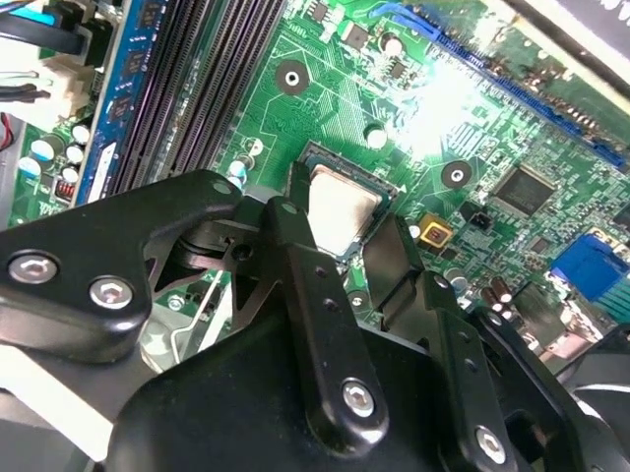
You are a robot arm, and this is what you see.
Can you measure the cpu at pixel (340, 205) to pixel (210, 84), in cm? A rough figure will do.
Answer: 7 centimetres
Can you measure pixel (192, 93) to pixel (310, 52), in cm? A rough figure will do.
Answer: 4 centimetres
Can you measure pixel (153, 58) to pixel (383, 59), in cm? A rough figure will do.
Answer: 8 centimetres
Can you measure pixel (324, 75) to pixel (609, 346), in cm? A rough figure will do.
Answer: 14 centimetres
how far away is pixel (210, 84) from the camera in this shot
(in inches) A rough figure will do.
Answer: 5 inches
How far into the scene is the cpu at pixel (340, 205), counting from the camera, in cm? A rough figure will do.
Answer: 16 centimetres
